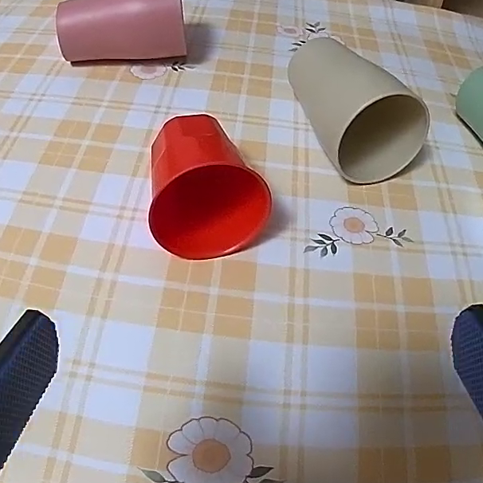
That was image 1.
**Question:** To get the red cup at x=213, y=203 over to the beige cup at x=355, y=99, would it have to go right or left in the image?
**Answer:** Right

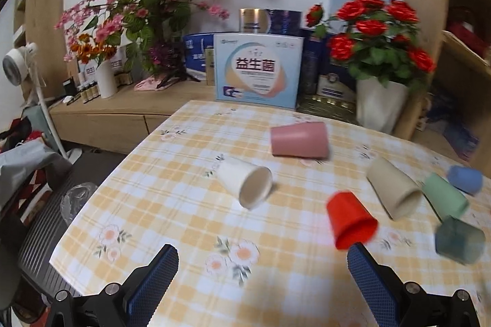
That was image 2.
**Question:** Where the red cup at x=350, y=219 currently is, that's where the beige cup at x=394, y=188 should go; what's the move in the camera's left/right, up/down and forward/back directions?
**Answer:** Left by 10.4 cm; down by 3.6 cm; back by 4.9 cm

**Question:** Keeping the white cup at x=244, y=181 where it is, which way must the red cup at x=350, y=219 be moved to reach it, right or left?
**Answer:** Left

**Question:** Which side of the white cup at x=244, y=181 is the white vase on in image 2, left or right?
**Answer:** Right

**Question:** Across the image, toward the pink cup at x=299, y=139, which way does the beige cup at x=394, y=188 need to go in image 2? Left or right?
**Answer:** Left

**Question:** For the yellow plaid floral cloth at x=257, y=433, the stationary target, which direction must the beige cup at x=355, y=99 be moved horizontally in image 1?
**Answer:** Left

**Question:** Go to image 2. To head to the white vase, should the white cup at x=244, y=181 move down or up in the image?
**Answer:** Up

